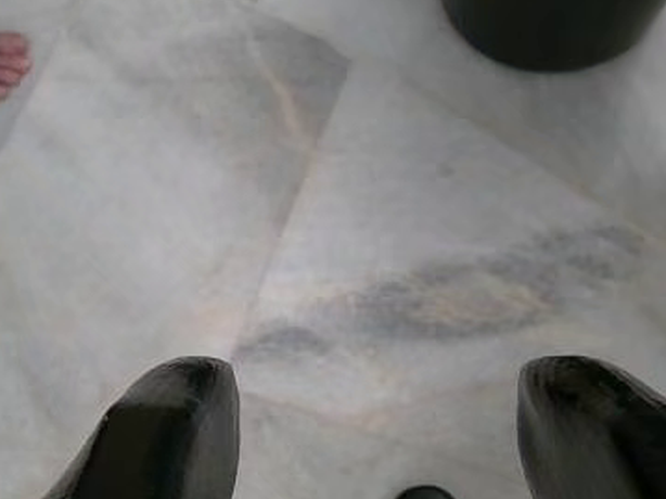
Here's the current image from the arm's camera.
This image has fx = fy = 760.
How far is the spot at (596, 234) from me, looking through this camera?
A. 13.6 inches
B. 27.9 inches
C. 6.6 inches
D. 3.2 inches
B
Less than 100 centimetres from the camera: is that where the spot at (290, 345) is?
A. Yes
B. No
A
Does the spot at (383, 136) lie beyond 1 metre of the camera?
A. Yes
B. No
B
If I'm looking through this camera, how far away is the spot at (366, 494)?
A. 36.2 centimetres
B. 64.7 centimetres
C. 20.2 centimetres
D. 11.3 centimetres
B
